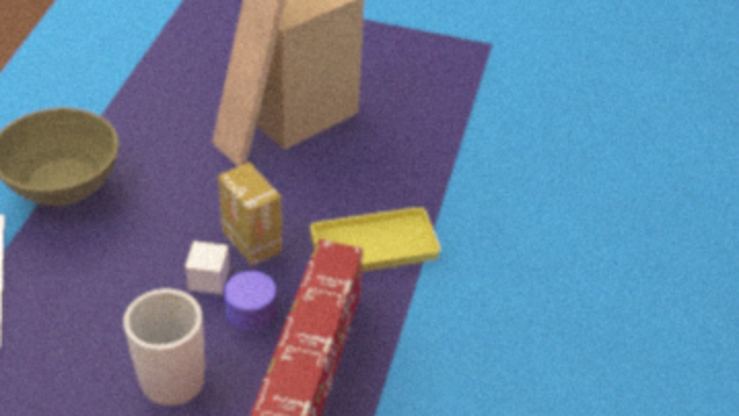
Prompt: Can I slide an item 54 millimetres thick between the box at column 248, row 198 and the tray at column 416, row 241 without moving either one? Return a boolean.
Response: false

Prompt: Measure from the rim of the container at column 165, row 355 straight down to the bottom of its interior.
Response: 65 millimetres

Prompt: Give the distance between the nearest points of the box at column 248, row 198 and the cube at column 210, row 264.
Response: 17 millimetres

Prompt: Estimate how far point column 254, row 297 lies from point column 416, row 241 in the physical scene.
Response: 158 millimetres

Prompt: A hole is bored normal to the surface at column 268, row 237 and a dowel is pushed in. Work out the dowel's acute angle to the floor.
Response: 0°

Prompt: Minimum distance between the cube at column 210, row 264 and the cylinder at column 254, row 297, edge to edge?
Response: 11 millimetres

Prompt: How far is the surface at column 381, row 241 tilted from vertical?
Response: 90°

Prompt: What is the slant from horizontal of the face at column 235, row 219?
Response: 90°

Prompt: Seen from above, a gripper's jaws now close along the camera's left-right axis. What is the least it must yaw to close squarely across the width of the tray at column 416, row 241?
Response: 73°

